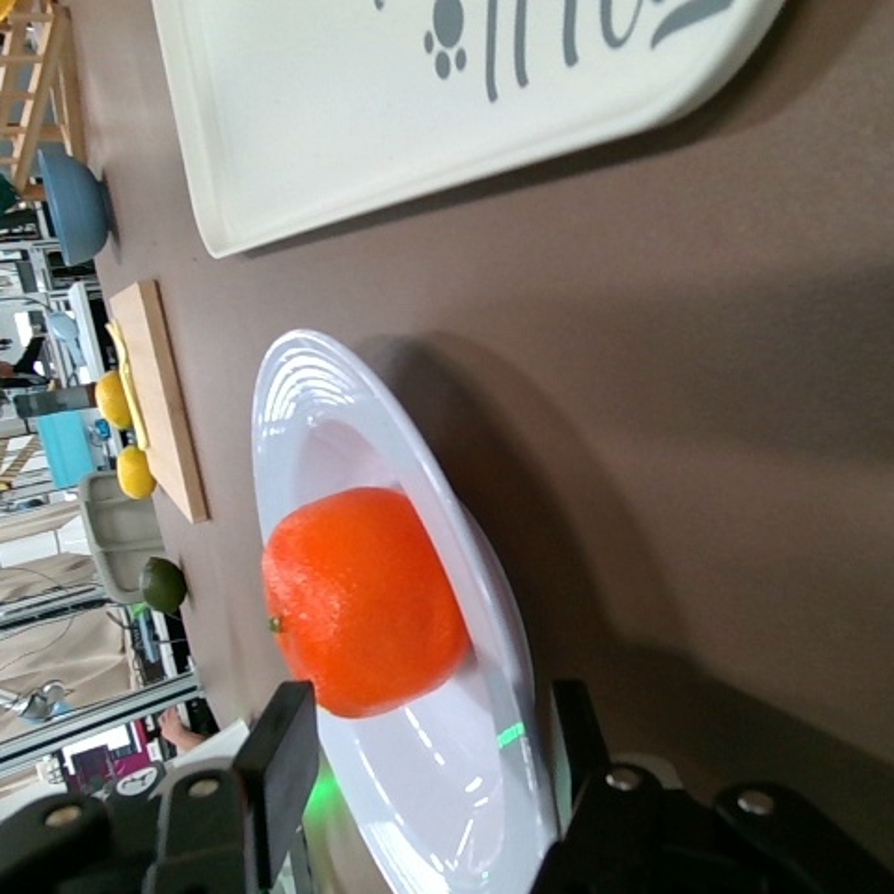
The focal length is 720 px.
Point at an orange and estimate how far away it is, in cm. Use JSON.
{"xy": [365, 615], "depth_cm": 20.6}
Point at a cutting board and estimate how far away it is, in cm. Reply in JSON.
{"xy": [136, 308], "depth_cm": 72.8}
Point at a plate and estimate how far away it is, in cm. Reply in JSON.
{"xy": [444, 781], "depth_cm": 26.1}
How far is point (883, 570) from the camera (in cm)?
11.4
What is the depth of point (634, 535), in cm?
16.4
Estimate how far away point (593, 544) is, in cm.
17.8
